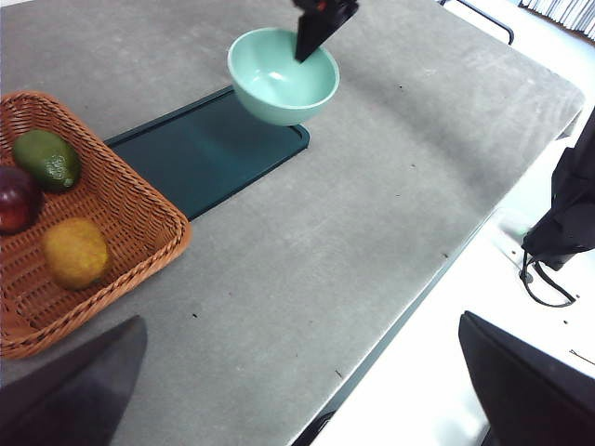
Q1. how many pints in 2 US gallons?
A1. 16 US pints

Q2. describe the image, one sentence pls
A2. A grey table holds a brown woven basket of produce and a dark green tray, with a mint green bowl held at the tip of a dark gripper above the tray.

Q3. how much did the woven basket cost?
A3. can't tell from a photo

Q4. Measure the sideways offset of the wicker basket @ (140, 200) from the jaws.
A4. 17.3 centimetres left

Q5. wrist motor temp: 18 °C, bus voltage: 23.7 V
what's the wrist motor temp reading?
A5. The wrist motor temp is 18 °C.

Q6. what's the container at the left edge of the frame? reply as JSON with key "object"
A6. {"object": "woven basket"}

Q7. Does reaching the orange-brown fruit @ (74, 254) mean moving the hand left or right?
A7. Left

